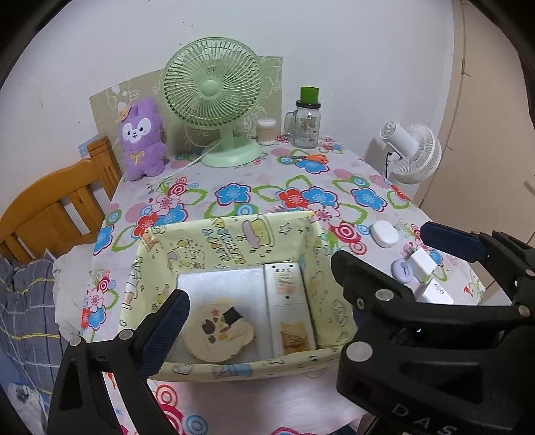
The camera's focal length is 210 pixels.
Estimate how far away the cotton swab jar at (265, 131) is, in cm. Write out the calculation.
True size ≈ 6.7 cm
Edge pixels: (255, 131), (278, 131)
Size in the image = 278 - 255 = 23 px
Distance from the camera = focal length * true size / size in the image = 210 * 6.7 / 23 = 61.2 cm
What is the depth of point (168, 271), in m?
0.232
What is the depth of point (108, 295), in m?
0.243
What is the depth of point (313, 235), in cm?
21.1
